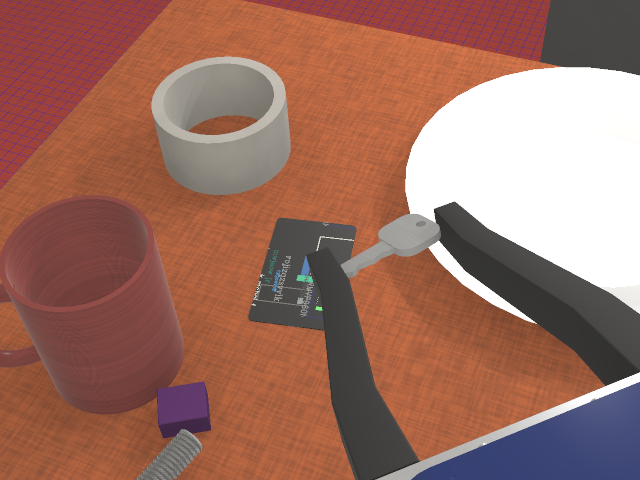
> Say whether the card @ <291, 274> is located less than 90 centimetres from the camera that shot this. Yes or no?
Yes.
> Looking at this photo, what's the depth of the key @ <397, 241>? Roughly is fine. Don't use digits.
Thirty-four centimetres.
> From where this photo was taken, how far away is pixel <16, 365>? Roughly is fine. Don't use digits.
Forty-nine centimetres.
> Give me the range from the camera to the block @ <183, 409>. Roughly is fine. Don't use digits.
Forty-eight centimetres.
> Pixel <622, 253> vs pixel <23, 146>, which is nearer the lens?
Pixel <622, 253>.
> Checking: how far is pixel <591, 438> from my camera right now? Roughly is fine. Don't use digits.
Twenty-three centimetres.
